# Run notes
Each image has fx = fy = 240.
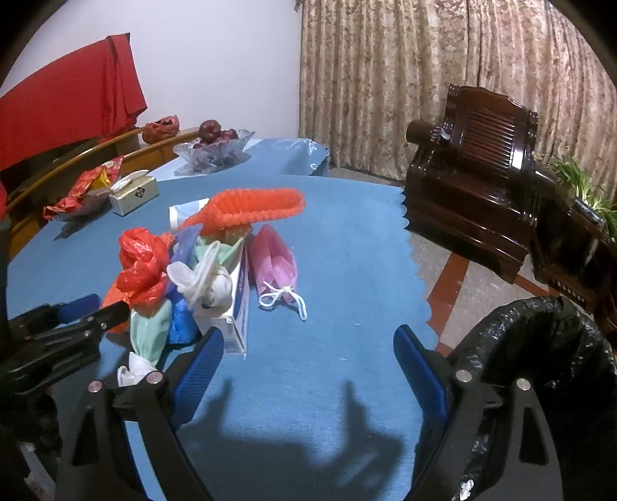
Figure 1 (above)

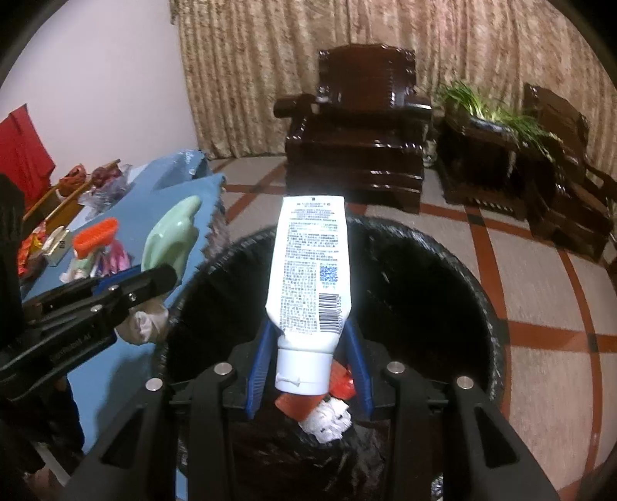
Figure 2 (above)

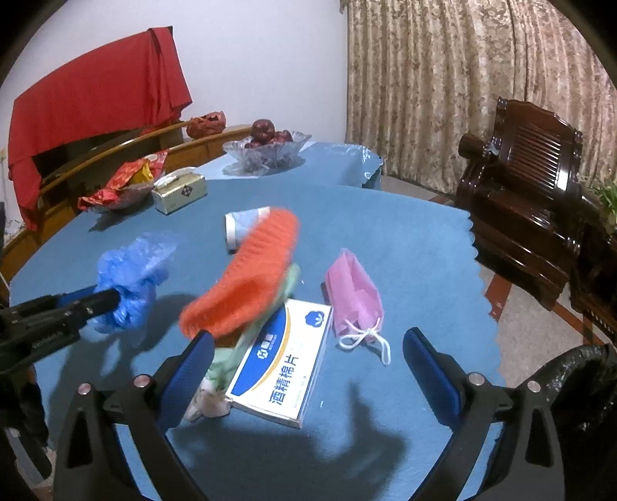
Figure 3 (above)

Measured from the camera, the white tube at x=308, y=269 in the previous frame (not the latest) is 13 centimeters away.
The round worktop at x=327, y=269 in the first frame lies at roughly 27 centimeters from the camera.
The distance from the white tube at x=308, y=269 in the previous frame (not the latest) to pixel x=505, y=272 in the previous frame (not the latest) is 114 centimeters.
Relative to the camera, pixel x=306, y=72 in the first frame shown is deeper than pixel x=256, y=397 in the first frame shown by 174 centimeters.
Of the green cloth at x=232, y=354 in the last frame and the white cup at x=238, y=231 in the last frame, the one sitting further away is the white cup.
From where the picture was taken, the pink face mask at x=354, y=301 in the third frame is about 20 centimeters away.
